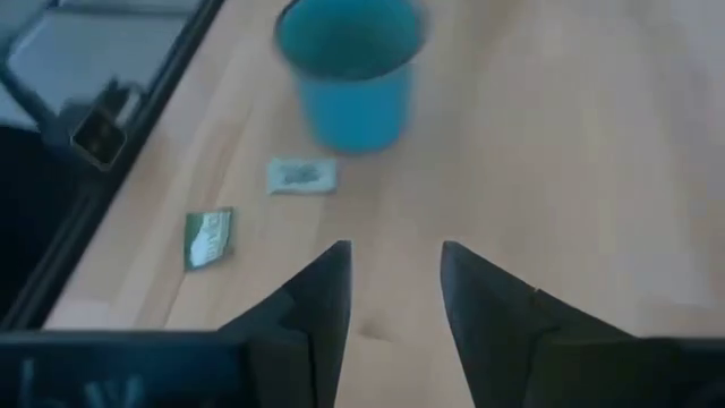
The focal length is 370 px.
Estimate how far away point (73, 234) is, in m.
0.293
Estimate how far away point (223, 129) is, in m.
0.343
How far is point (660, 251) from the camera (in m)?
0.265
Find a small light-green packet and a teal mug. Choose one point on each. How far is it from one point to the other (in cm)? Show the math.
Small light-green packet: at (207, 230), depth ≈ 28.7 cm
Teal mug: at (348, 41), depth ≈ 30.9 cm
Gap across the image ≈ 19.2 cm
Depth gap = 30.9 − 28.7 = 2.2 cm
Distance = √(gap across the image² + depth gap²) = √(19.2² + 2.2²) = 19.3 cm
